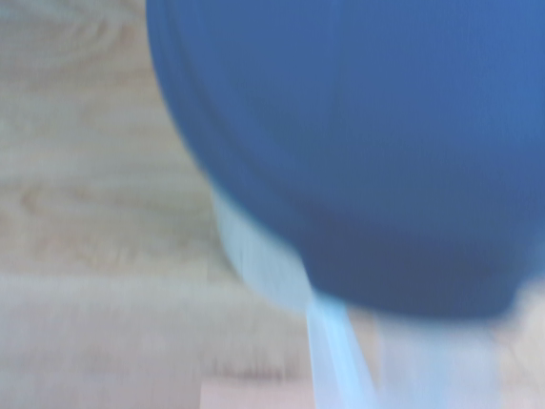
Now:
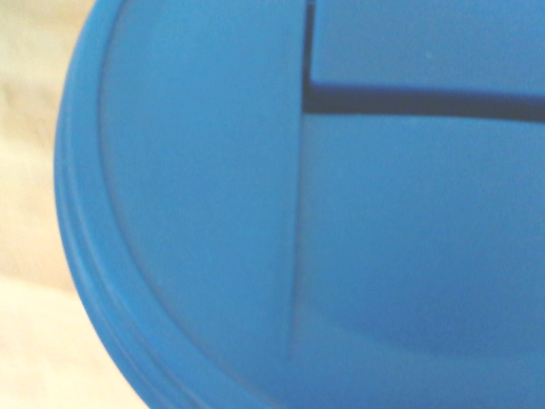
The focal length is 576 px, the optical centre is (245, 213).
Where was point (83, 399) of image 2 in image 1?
out of view
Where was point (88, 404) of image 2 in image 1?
out of view
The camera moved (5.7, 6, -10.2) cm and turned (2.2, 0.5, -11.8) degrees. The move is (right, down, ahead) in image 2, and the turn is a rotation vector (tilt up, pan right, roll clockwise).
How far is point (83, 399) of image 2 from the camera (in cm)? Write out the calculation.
Same point in image 1: out of view, so can't triangulate
Depth by eye ~ 36.6 cm
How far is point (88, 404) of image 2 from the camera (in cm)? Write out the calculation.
Same point in image 1: out of view, so can't triangulate
Depth by eye ~ 36.5 cm
